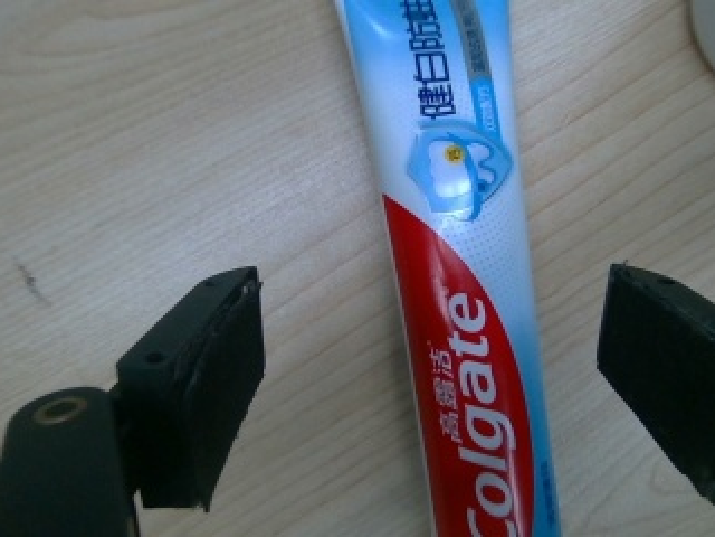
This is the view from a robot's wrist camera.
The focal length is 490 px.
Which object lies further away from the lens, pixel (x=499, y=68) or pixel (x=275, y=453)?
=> Pixel (x=275, y=453) sits farther back.
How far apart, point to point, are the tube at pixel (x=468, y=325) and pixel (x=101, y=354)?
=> About 0.120 meters.
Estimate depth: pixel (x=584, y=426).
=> 0.161 meters.
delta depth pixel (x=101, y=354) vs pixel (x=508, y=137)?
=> Just about 0.024 meters.
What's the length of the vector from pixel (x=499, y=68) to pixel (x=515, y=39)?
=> Looks like 0.026 meters.
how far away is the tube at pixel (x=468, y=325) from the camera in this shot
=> About 0.131 meters.
